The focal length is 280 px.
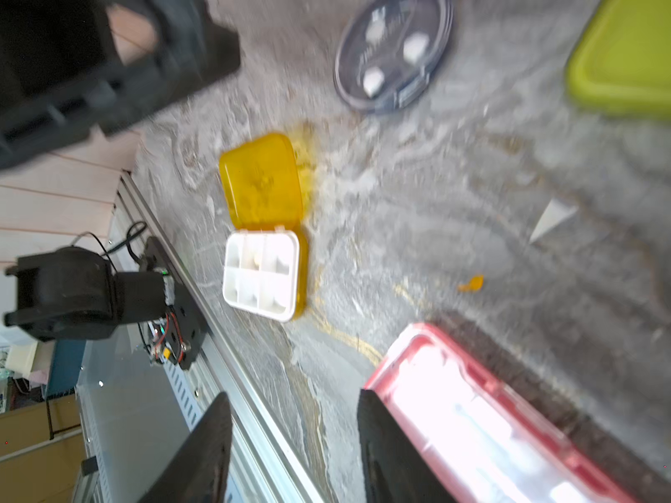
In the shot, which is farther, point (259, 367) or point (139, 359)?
point (139, 359)

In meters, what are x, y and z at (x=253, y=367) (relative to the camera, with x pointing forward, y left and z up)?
(0.261, 0.079, -0.103)

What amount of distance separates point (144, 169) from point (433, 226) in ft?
1.562

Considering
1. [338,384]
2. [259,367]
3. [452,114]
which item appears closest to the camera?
[452,114]

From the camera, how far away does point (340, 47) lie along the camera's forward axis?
20.0 cm

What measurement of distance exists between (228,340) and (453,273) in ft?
0.745

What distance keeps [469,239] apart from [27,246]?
692 mm

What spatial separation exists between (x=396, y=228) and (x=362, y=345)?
7.8cm

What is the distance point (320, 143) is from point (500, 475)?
0.712ft

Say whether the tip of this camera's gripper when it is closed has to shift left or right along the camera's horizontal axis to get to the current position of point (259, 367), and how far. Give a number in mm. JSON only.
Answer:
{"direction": "left", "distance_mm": 59}

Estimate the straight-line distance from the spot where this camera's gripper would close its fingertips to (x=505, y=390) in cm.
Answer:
9.8

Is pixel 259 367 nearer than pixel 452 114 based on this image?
No

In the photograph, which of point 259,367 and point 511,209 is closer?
point 511,209

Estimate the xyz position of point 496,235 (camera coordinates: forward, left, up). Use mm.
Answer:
(158, -82, 8)

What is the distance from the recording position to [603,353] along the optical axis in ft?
0.445

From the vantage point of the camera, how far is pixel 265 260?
0.232 m

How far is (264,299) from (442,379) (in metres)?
0.139

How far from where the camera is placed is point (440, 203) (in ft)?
0.569

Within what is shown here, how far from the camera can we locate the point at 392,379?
16.9 cm

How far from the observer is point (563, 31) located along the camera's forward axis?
14.7 centimetres

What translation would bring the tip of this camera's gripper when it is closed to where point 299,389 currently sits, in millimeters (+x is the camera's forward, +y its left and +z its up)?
(133, 19, -55)

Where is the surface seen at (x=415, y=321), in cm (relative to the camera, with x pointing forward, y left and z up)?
(18.0, -4.7, -4.0)

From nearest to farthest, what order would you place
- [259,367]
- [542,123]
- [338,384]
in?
[542,123]
[338,384]
[259,367]

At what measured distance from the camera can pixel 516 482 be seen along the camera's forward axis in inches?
5.68

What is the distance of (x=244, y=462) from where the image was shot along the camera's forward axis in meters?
0.262

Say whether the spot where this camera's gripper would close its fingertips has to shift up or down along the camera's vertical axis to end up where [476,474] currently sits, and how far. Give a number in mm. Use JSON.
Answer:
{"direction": "down", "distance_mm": 54}

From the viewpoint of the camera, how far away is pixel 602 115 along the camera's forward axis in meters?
0.139
